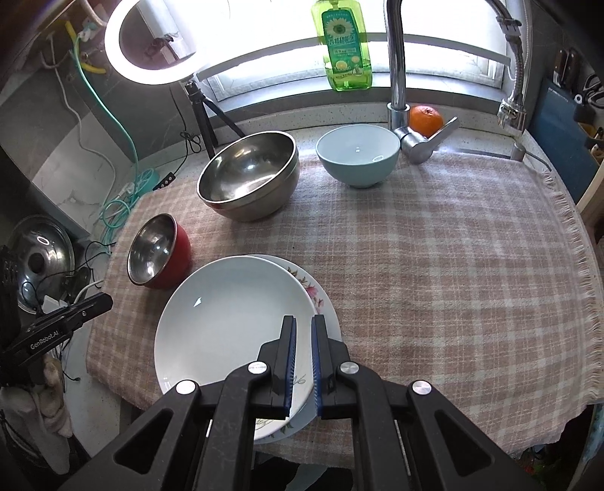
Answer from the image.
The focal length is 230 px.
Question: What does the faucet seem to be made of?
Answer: It seems to be made of shiny metal.

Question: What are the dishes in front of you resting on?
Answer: They are resting on a plaid cloth with a fringed edge.

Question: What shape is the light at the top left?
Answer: A ring

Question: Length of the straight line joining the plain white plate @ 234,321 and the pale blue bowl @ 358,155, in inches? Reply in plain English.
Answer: That's roughly 11 inches.

